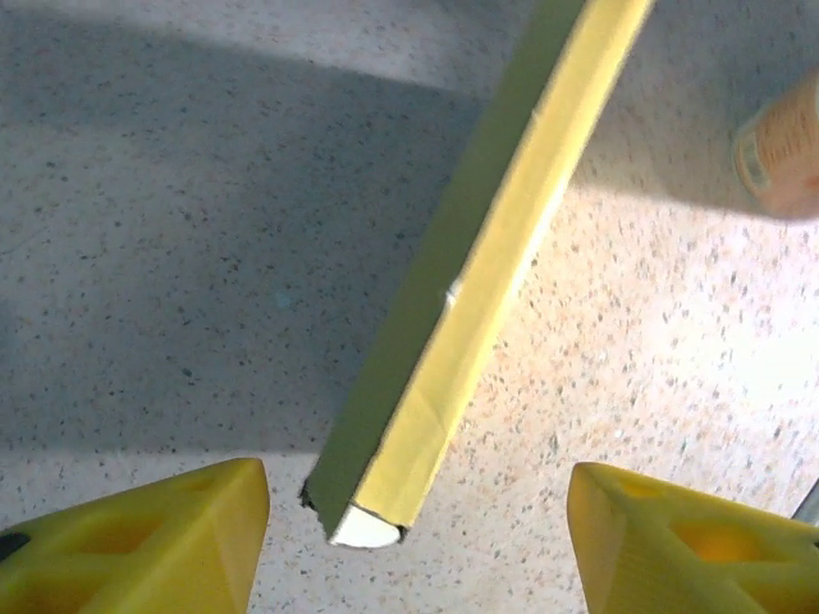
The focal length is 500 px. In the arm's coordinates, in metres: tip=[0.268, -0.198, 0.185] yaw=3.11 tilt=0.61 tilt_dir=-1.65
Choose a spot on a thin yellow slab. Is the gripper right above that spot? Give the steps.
Thin yellow slab: at (367, 485)
Where the gripper would land: (413, 462)
Error right in the image ~ -0.011 m
Error up in the image ~ -0.004 m
Image right, in the arm's axes = (cos(yaw), sin(yaw)) = (cos(3.11), sin(3.11)) = (-1.000, 0.032)
Image up, in the arm's axes = (-sin(yaw), cos(yaw)) = (-0.032, -1.000)
Move = error right * image right + error up * image up = -0.011 * (-1.000, 0.032) + (-0.004) * (-0.032, -1.000) = (0.011, 0.004) m
Goal = tip + move = (0.268, -0.198) + (0.011, 0.004) = (0.279, -0.194) m
Length of the move = sqrt(0.011**2 + 0.004**2) = 0.012 m
Lined up (within 0.02 m)? 0.012 < 0.02, so yes
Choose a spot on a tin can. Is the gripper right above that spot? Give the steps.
Tin can: at (777, 143)
Where the gripper would land: (413, 462)
Error right in the image ~ 0.183 m
Error up in the image ~ 0.136 m
Image right, in the arm's axes = (cos(yaw), sin(yaw)) = (cos(3.11), sin(3.11)) = (-1.000, 0.032)
Image up, in the arm's axes = (-sin(yaw), cos(yaw)) = (-0.032, -1.000)
Move = error right * image right + error up * image up = 0.183 * (-1.000, 0.032) + 0.136 * (-0.032, -1.000) = (-0.187, -0.130) m
Goal = tip + move = (0.268, -0.198) + (-0.187, -0.130) = (0.081, -0.328) m
Length of the move = sqrt((-0.187)**2 + (-0.130)**2) = 0.228 m
Lined up (within 0.02 m)? 0.228 >= 0.02, so no
